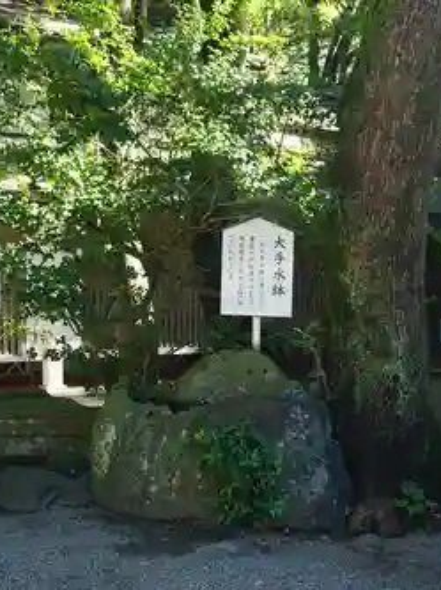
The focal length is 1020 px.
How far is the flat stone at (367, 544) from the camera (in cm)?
641.4
